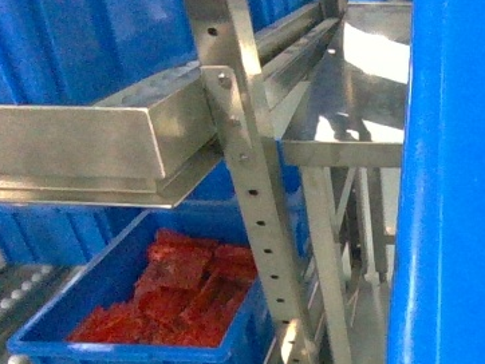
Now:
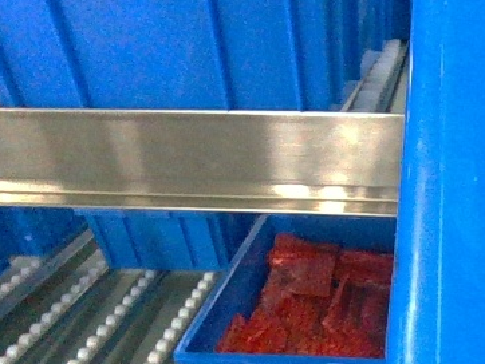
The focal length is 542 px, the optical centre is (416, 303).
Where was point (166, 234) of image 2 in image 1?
[57, 231]
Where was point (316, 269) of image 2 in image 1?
[191, 263]
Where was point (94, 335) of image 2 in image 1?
out of view
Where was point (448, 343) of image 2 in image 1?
moved
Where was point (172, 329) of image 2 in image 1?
hidden
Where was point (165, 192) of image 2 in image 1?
out of view
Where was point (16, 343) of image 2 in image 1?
out of view
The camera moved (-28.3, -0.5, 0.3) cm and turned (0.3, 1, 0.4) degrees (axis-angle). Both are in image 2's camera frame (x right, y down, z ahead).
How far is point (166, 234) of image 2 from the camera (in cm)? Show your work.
In image 1: (57, 231)
Lens distortion: small
Without the rotation = (57, 231) rotated by (-0.3, -1, -0.4) degrees = (43, 236)
Parallax in x = 43 − 166 = -123 px
Pixels from centre = 43 − 416 = -373 px
Depth = (focal length × move right − pixels from centre × move ahead) ÷ parallax = (542 × (-28.3) − (-373) × 0.3) ÷ (-123) = (-15338.6 − (-111.9)) ÷ (-123) = -15226.7 ÷ (-123) = 123.8 cm
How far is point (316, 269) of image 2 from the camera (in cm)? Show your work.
In image 1: (191, 263)
Lens distortion: small
Without the rotation = (191, 263) rotated by (-0.3, -1, -0.4) degrees = (180, 267)
Parallax in x = 180 − 316 = -136 px
Pixels from centre = 180 − 416 = -236 px
Depth = (focal length × move right − pixels from centre × move ahead) ÷ parallax = (542 × (-28.3) − (-236) × 0.3) ÷ (-136) = (-15338.6 − (-70.8)) ÷ (-136) = -15267.8 ÷ (-136) = 112.3 cm
